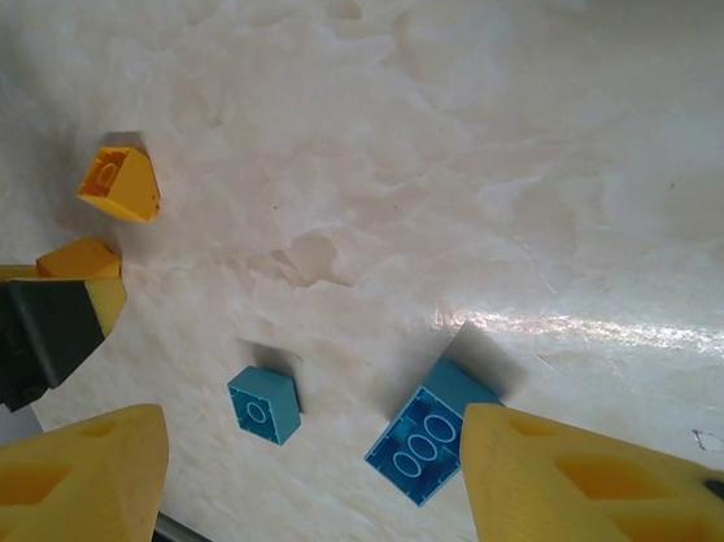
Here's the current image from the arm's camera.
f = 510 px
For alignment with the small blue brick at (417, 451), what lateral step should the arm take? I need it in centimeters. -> right: 4.4
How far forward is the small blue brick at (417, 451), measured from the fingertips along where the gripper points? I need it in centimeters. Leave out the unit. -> 8.4
